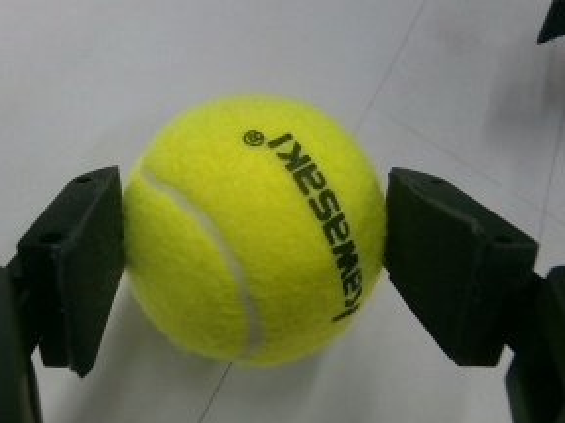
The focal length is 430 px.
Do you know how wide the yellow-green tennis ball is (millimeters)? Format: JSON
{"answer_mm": 58}
